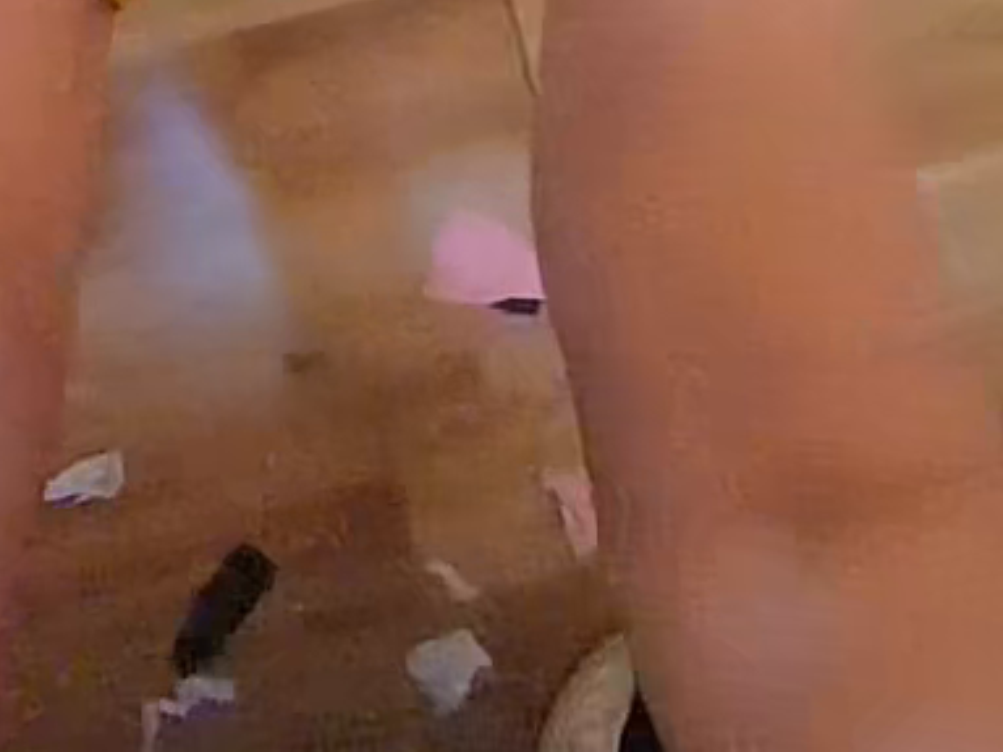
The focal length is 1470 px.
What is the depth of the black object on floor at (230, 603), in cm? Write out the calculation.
Edges: (263, 550), (175, 674)
Real size ≈ 7.4 cm
Size in the image = √((263 − 175)² + (674 − 550)²) = 152 px
Distance = focal length × real size ÷ size in the image = 1470 × 7.4 ÷ 152 = 71.6 cm
